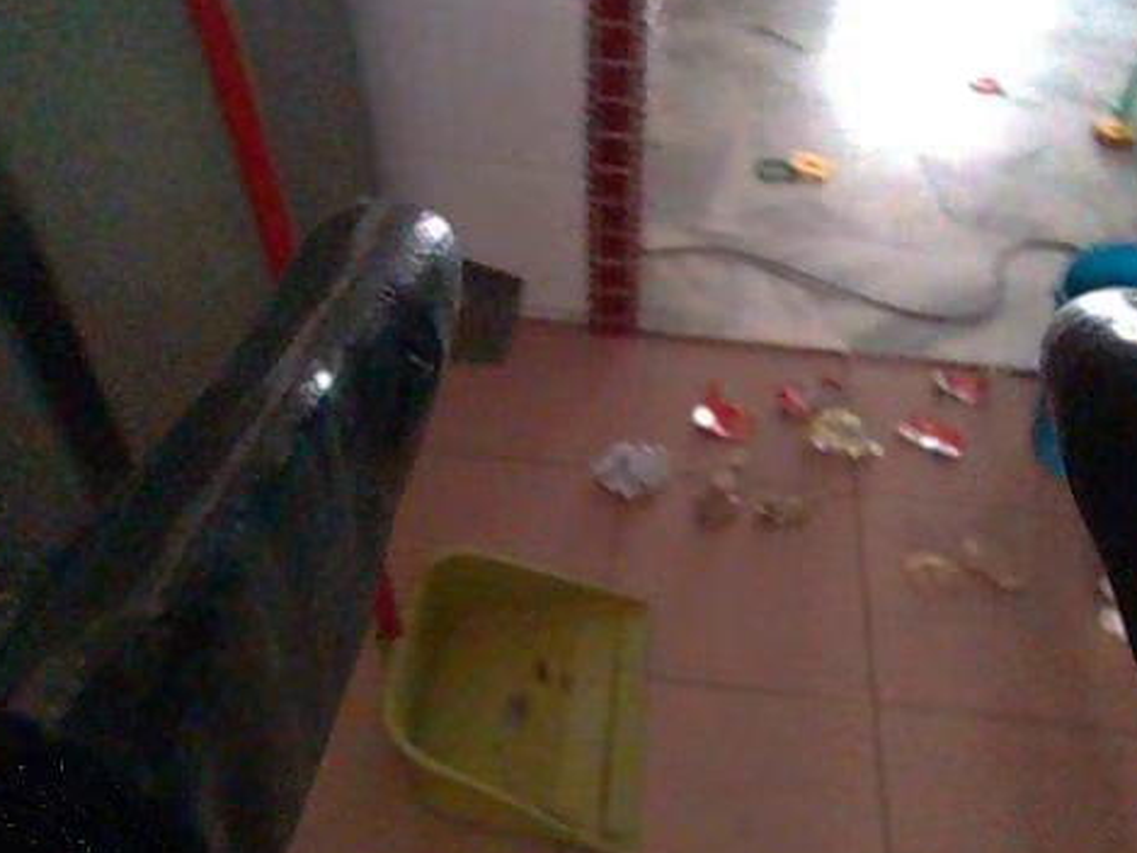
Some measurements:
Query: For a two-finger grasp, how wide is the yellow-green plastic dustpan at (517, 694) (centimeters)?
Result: Around 24.8 centimeters
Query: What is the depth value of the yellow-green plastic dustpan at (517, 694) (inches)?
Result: Around 36.6 inches
